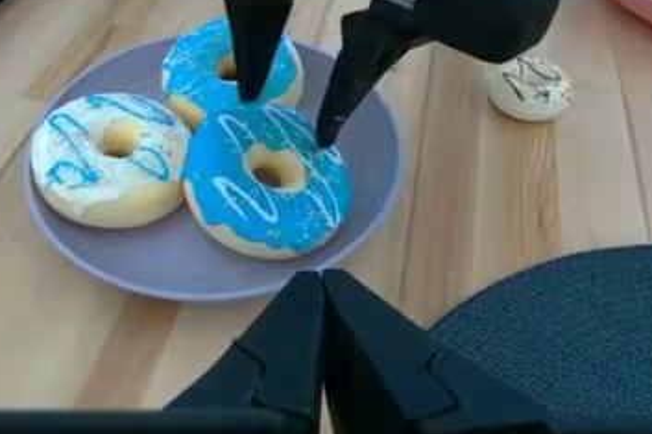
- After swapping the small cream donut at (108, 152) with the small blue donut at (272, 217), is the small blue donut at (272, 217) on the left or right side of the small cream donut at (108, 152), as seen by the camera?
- left
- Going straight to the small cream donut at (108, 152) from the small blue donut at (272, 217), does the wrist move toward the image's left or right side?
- left
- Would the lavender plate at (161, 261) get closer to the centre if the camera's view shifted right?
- no
